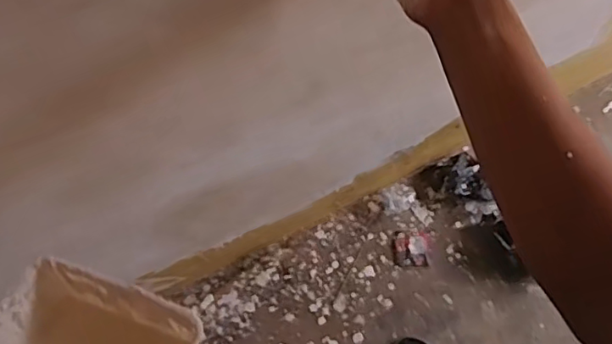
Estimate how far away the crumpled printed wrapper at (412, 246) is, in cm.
148.7
